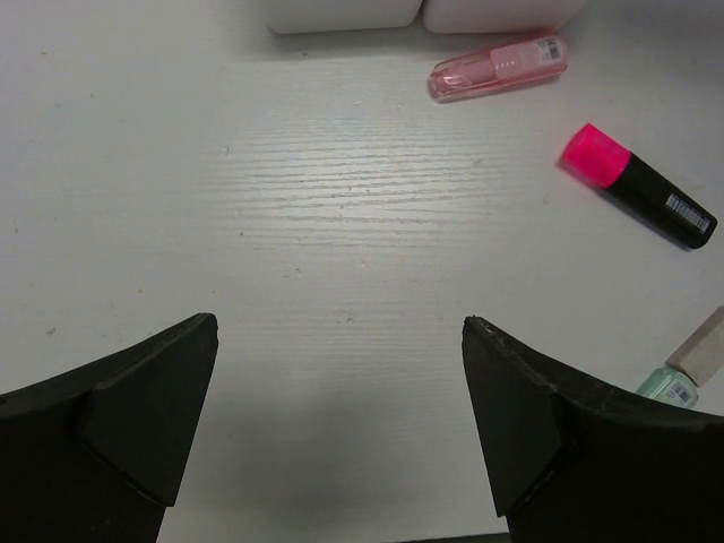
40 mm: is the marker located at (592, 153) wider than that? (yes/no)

no

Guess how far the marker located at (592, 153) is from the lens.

10.3 in

